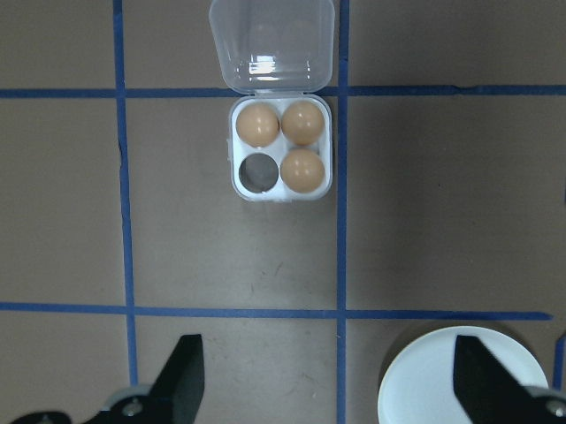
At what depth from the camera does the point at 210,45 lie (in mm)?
424

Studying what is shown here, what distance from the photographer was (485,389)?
0.378 feet

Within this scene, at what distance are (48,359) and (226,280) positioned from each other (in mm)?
231

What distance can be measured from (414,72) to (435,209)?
14.3 centimetres

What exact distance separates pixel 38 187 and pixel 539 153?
534 mm

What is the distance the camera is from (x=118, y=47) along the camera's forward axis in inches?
16.90

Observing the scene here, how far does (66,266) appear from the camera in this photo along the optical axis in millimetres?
457

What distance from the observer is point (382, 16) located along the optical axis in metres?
0.41

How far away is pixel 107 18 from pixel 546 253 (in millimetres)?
522

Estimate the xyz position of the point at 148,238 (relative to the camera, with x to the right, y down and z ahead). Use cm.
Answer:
(-15.2, 2.8, 45.0)

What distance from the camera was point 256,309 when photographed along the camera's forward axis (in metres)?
0.45

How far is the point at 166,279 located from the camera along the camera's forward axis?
0.45 m

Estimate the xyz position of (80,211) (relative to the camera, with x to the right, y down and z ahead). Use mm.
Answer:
(-227, -1, 450)

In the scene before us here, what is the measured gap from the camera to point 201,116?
1.421 feet

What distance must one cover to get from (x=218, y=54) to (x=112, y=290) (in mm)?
280

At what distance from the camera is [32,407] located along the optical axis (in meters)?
0.48

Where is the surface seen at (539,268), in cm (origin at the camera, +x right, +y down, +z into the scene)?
(26.7, 5.9, 43.2)

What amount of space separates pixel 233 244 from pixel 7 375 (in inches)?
12.29
